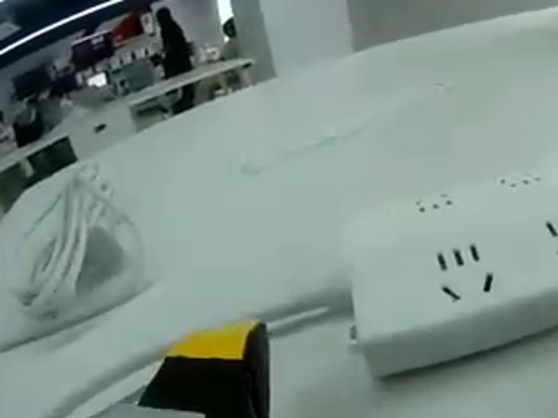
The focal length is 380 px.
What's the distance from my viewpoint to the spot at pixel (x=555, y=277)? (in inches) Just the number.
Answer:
4.2
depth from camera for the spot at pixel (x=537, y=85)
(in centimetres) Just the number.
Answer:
34.1
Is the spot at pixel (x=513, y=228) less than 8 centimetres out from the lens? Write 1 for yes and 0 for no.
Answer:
0
